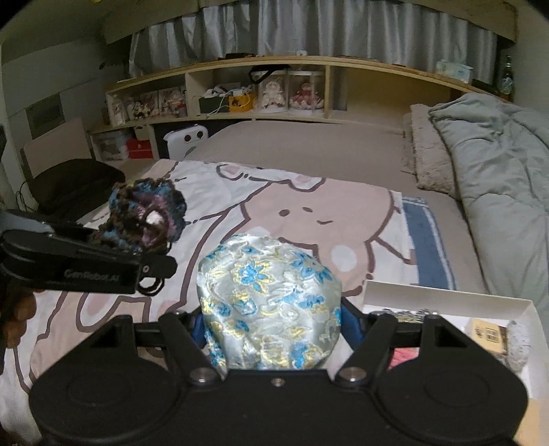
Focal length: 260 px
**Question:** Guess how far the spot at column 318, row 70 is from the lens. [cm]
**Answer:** It's about 94.5 centimetres away.

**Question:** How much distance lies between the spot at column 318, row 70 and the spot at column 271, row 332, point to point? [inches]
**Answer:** Just about 45.8 inches.

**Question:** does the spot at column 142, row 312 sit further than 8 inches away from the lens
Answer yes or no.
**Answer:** Yes

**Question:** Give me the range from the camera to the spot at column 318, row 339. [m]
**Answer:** 0.104 metres or so.

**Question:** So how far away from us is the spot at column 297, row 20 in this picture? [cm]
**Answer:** The spot at column 297, row 20 sits about 97.8 centimetres away.

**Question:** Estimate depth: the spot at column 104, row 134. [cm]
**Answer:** It's about 142.1 centimetres away.

